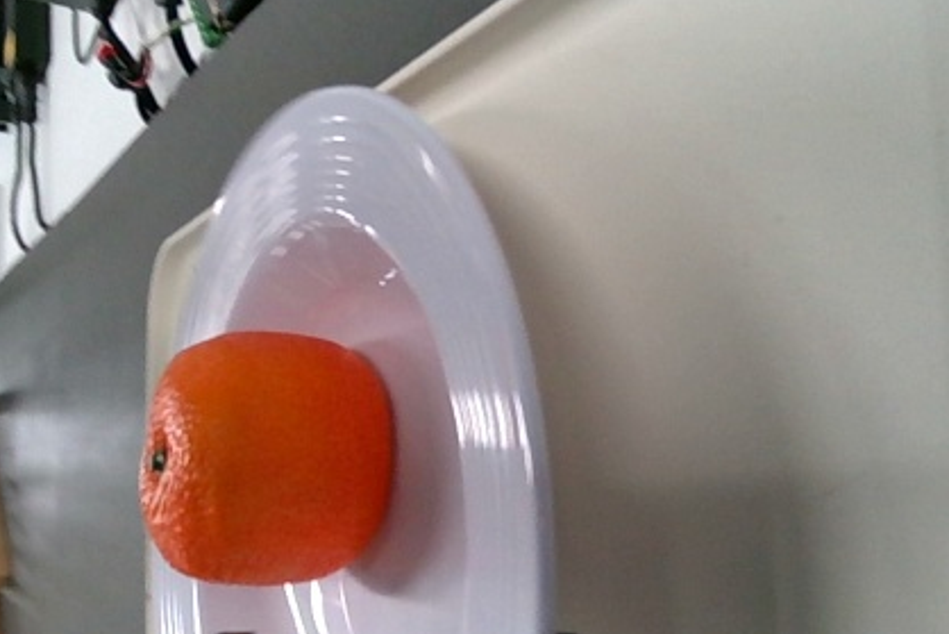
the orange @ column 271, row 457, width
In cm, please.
Roughly 6.5 cm
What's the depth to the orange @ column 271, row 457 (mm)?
Roughly 212 mm
